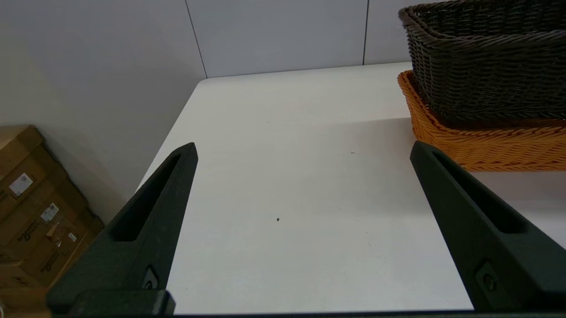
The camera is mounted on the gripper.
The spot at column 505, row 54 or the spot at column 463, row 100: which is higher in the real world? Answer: the spot at column 505, row 54
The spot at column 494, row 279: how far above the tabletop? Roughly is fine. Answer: about 22 centimetres
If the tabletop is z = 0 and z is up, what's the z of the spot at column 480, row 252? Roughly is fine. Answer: about 22 centimetres
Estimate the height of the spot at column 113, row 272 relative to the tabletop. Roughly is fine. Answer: about 23 centimetres
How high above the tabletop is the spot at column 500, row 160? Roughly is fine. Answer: about 3 centimetres
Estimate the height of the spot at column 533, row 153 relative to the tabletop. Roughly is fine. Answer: about 4 centimetres
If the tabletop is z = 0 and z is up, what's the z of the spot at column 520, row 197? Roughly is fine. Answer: about 0 centimetres
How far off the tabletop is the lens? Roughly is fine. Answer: about 29 centimetres
